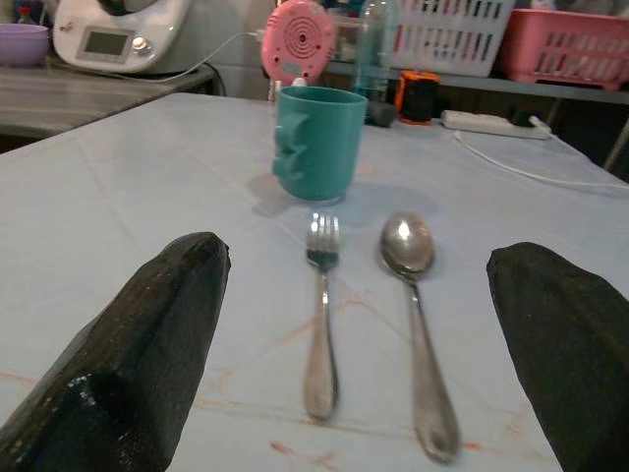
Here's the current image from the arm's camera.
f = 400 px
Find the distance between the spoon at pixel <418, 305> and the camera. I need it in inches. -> 9.7
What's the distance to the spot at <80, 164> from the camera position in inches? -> 16.0
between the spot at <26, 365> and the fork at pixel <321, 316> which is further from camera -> fork at pixel <321, 316>
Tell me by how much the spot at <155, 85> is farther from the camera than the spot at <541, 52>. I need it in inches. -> 4.4
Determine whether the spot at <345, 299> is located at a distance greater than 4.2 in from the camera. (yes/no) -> yes
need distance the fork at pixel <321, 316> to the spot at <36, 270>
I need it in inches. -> 6.9
